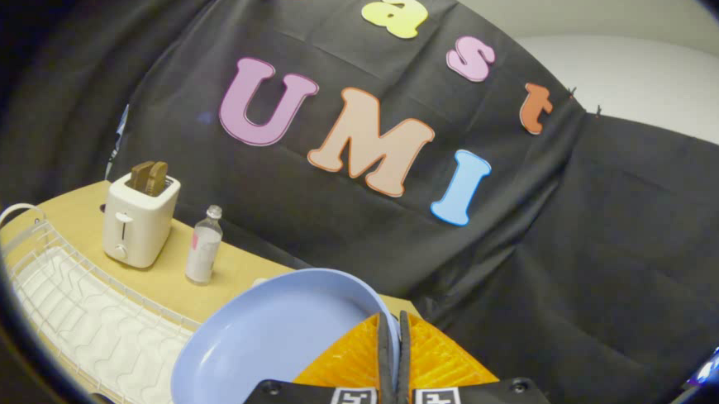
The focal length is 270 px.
how far is it the spot at pixel (293,24) to the spot at pixel (304,199)
(Unit: centimeters) Answer: 75.6
what is distance of the spot at pixel (293,24) to the camera
(Unit: centimeters) Answer: 77.4
The spot at pixel (592,316) — depth? (Unit: centimeters) Answer: 59.3
